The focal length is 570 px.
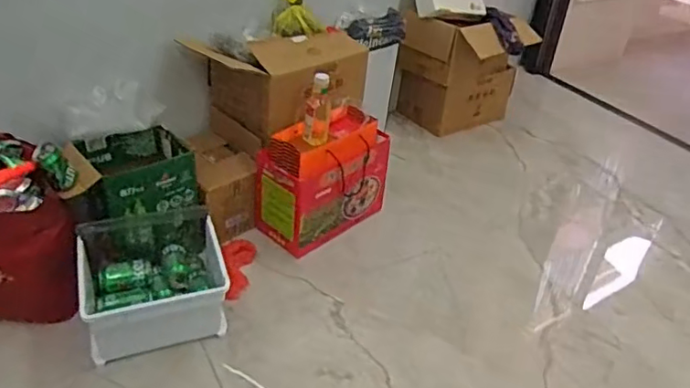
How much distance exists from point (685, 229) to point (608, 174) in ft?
1.135

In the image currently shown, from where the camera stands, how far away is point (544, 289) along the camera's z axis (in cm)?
162.1

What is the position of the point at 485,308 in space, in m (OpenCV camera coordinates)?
(0.385, 0.311, 1.568)

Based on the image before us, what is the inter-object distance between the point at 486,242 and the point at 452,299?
0.975 ft

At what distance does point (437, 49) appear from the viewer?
214.4 centimetres

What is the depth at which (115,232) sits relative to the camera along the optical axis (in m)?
1.431

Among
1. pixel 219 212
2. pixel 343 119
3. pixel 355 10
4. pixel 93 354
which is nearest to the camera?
pixel 93 354

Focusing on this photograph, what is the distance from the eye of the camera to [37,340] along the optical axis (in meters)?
1.353

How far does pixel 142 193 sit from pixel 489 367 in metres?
0.954

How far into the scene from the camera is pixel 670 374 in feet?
4.754

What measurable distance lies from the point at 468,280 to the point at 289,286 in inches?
20.10

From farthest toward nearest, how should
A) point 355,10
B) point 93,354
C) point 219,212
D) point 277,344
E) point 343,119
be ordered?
point 355,10 → point 343,119 → point 219,212 → point 277,344 → point 93,354

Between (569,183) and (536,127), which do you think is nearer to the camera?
(569,183)

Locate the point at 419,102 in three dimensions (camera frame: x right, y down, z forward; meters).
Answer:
(0.310, -0.378, 2.326)

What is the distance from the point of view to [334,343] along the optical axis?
4.635 feet

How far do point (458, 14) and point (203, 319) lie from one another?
145.8cm

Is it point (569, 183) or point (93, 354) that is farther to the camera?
point (569, 183)

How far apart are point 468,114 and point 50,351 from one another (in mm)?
1745

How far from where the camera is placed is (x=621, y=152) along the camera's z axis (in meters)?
2.341

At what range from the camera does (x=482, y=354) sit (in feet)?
4.731

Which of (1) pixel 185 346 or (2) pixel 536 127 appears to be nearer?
(1) pixel 185 346

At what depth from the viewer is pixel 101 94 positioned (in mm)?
1411

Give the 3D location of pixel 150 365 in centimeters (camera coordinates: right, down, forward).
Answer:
(-43.8, 38.5, 131.6)
